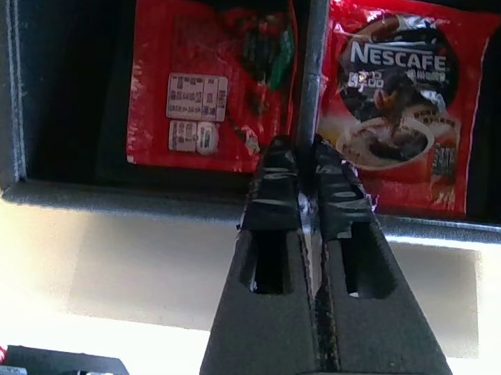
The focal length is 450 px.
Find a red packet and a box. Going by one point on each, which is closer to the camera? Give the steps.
Red packet: pixel (201, 86), depth: about 16.6 cm
Box: pixel (13, 65), depth: about 11.9 cm
Depths: 11.9 < 16.6
Answer: box
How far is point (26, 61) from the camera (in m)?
0.123
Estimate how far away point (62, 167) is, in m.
0.144
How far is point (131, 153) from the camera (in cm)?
17.0
